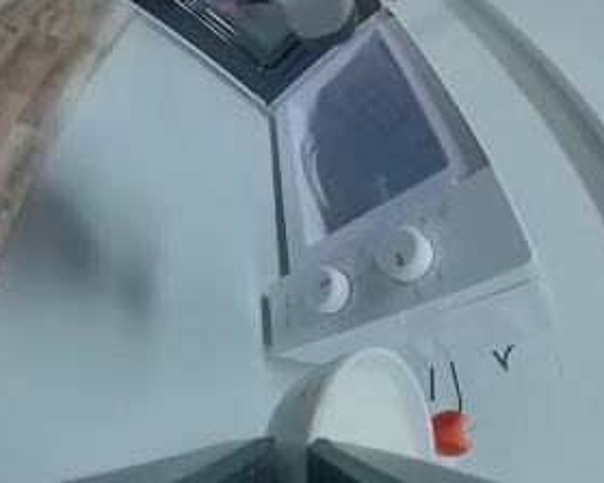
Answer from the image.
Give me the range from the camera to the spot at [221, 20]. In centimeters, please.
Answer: 43.7 centimetres.
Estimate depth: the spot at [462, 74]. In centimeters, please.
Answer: 159.4 centimetres.
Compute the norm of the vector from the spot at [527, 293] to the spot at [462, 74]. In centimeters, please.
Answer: 180.8 centimetres.
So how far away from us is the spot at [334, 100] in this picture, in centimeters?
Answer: 51.4 centimetres.
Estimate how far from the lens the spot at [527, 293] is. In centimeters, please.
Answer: 21.2 centimetres.
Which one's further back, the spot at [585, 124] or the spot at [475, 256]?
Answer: The spot at [585, 124].
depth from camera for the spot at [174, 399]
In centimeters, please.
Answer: 22.9 centimetres.
